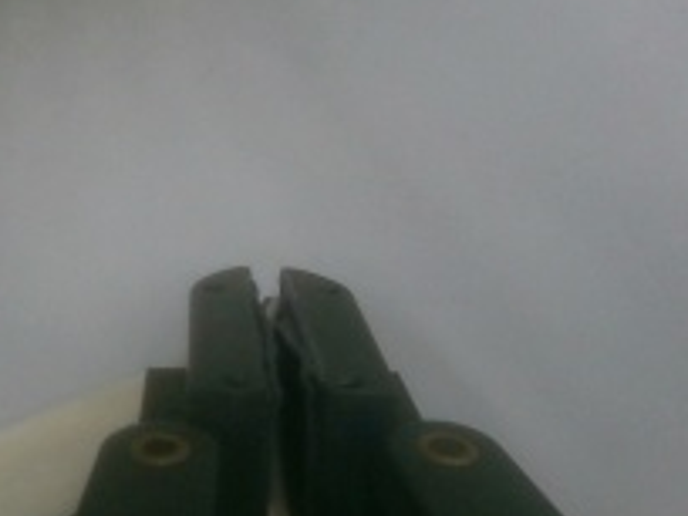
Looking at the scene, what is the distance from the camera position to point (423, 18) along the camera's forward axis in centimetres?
14.2

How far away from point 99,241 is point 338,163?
0.140ft

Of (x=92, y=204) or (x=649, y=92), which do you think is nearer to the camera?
(x=92, y=204)

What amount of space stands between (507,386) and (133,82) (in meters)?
0.081

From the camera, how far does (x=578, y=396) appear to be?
0.389 feet

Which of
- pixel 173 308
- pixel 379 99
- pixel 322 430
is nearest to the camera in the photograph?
pixel 322 430

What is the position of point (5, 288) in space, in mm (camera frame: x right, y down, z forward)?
(-54, 5, 111)

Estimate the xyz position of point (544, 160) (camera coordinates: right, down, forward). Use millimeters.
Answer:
(33, -16, 134)

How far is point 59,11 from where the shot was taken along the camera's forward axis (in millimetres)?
132

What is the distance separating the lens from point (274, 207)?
0.123m

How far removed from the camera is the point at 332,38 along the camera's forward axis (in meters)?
0.138

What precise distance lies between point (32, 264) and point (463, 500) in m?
0.080

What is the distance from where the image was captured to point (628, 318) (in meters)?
0.125

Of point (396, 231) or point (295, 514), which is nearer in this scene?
point (295, 514)

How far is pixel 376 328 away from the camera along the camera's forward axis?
0.386ft

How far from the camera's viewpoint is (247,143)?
0.127 m

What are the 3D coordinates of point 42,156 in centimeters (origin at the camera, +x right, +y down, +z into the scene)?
(-5.2, -1.8, 12.0)

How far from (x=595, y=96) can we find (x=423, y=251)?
44 millimetres

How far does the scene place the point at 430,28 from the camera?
0.141 m

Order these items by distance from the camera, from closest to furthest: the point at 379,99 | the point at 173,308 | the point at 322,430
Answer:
the point at 322,430, the point at 173,308, the point at 379,99

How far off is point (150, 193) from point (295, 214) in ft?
0.081

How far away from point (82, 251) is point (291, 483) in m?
0.057
